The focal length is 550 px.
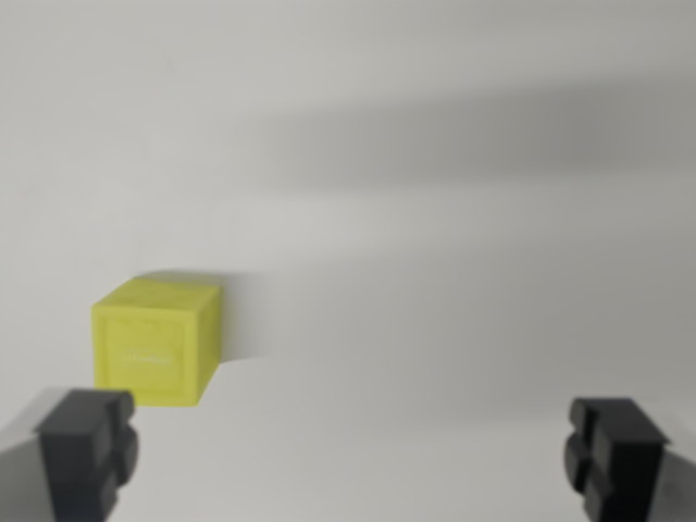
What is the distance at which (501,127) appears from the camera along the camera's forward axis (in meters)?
0.321

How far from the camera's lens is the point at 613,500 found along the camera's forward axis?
97 millimetres

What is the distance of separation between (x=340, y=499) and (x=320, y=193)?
208 mm

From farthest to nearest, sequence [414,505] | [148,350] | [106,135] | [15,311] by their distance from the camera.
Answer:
[414,505] → [15,311] → [106,135] → [148,350]

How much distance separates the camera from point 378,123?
31.9cm

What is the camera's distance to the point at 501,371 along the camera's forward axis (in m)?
0.355

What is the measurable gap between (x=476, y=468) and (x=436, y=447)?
32mm

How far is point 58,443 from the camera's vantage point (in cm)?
9.3

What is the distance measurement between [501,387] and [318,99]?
0.213 m

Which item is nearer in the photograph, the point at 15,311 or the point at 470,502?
the point at 15,311

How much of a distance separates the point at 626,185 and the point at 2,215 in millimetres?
369

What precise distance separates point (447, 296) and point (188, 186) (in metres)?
0.170

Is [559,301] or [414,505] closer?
[559,301]

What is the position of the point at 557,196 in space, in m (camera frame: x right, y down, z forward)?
(0.120, -0.040, 0.330)

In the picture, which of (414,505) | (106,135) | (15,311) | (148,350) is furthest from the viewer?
(414,505)

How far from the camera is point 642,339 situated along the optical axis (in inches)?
13.84

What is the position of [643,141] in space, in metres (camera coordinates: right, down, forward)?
(0.167, -0.071, 0.324)

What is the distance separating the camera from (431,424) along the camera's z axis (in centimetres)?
36.3

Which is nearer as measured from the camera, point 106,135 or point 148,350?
point 148,350

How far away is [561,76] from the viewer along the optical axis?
0.315 metres

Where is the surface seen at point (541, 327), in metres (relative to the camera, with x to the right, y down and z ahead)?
(0.116, 0.041, 0.348)

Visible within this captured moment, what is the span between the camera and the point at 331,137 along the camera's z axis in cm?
32.0

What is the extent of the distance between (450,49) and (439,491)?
281 mm
